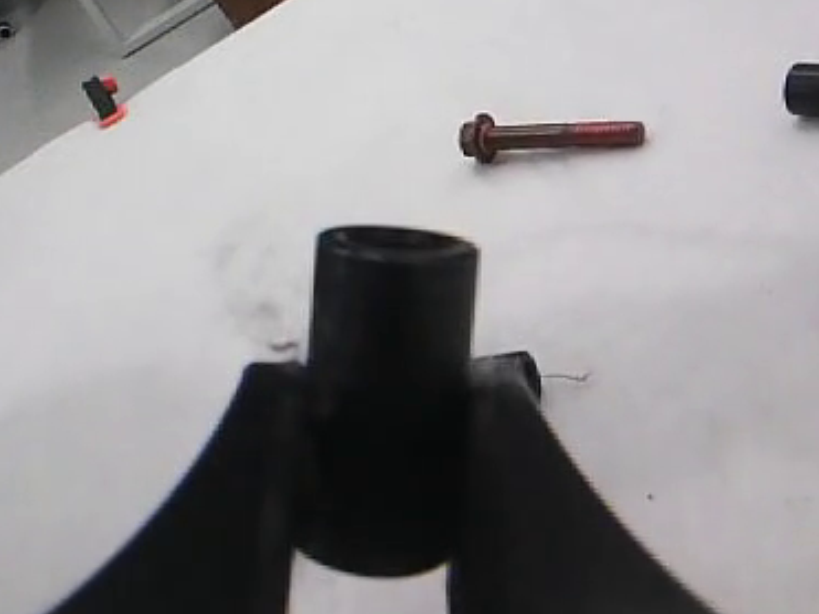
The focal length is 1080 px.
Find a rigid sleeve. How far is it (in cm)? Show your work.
Pixel: (391, 321)
Endpoints: (309, 395), (467, 408)
Span in the image = sqrt((467 - 309)**2 + (408 - 395)**2) = 159 px
Actual span ~ 1.6 cm
Distance from the camera = focal length * actual span / span in the image = 1080 * 1.6 / 159 = 10.9 cm
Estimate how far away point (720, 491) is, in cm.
26.7
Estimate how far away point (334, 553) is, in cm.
10.6
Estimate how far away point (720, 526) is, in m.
0.260
